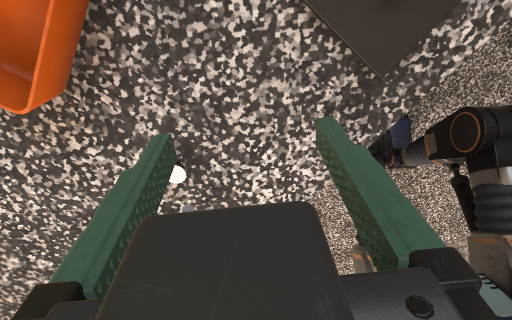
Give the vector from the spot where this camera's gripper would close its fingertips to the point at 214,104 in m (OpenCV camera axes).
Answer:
(-0.029, -0.036, 0.084)

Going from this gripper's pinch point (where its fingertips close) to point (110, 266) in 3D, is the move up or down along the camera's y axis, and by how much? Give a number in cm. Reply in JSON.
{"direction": "down", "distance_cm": 4.4}

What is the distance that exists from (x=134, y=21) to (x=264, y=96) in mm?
114

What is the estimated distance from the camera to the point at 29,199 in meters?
0.293

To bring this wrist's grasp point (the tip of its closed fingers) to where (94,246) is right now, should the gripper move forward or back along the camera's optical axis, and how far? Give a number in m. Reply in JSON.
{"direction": "back", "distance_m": 0.078}

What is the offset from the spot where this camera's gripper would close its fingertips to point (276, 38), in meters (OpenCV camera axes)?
(0.022, -0.082, 0.060)

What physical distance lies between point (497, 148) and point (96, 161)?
72.0 centimetres

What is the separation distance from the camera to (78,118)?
0.832ft

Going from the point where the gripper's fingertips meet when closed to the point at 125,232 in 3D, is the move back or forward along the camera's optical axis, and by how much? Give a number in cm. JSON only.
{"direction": "back", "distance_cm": 6.9}

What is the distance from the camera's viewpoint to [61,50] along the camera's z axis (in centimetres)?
20.0

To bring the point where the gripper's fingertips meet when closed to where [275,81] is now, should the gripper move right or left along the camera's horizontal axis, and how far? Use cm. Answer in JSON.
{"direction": "right", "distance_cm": 2.3}

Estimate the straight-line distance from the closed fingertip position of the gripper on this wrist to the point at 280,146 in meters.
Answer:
0.111

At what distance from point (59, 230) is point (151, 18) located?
0.244 metres

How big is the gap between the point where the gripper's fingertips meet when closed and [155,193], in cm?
6.0

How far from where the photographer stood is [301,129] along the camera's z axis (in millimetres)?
267

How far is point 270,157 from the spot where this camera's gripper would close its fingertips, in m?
0.115

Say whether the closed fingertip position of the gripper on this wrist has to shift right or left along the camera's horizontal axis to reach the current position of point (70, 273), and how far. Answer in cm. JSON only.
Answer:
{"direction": "left", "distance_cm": 4.5}

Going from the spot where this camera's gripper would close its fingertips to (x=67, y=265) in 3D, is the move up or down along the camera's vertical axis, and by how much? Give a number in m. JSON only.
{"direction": "down", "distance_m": 0.043}

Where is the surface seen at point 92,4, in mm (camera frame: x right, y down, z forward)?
(-118, -112, 211)

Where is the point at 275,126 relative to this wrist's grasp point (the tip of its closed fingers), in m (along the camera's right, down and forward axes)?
(0.024, -0.018, 0.097)
